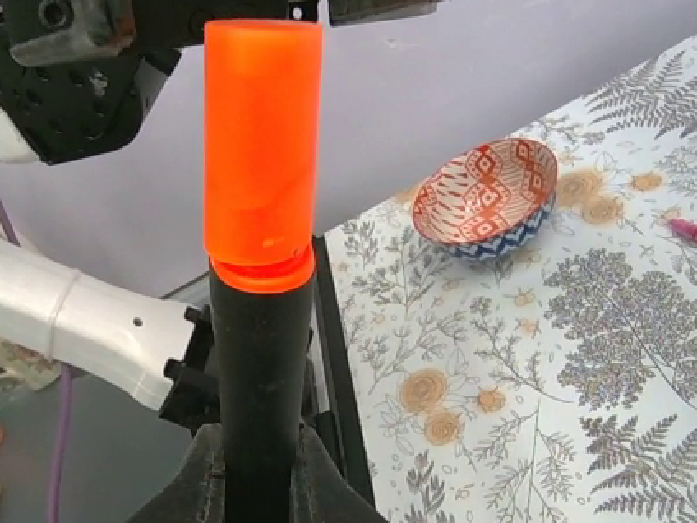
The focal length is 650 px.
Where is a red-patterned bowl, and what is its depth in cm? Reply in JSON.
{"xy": [487, 201], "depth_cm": 56.0}
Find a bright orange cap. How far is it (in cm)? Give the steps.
Location: (263, 63)
Endpoints: (263, 20), (263, 291)
Size in the image = 291 - 20 = 271 px
Real size ≈ 3.5 cm
Distance from the camera = focal length * real size / size in the image = 650 * 3.5 / 271 = 8.4 cm
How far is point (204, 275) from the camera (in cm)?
78.9
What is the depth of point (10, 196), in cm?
69.5
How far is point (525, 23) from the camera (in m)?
0.593
